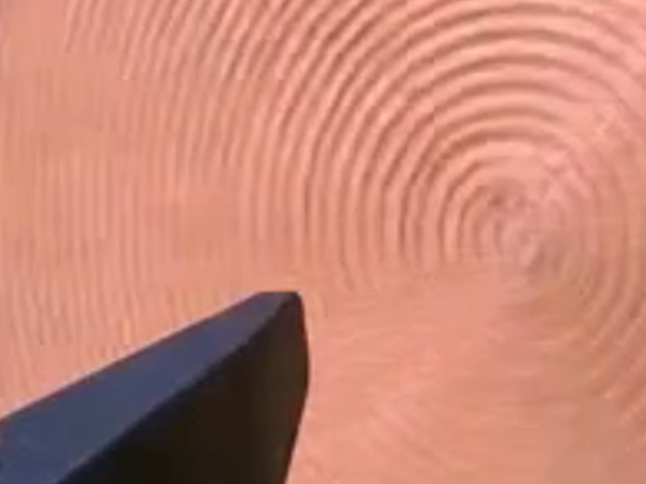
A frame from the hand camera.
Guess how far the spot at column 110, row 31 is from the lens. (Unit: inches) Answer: 12.3
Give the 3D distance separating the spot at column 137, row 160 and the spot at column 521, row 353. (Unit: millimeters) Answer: 123
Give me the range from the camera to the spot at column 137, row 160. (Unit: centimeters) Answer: 31.0
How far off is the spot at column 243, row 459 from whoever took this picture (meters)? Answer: 0.098
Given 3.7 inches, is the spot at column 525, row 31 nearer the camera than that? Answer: no
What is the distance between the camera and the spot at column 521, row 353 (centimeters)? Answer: 24.1
